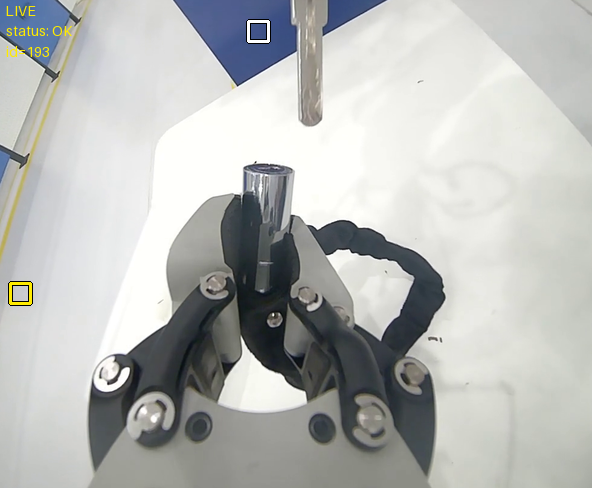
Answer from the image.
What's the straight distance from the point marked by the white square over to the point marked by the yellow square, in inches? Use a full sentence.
As the crow flies, the point marked by the white square to the point marked by the yellow square is 93.3 in.

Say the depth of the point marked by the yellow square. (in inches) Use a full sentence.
The point marked by the yellow square lies at roughly 70.4 in from the camera.

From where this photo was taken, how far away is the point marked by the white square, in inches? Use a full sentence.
The point marked by the white square is at a depth of 20.9 in.

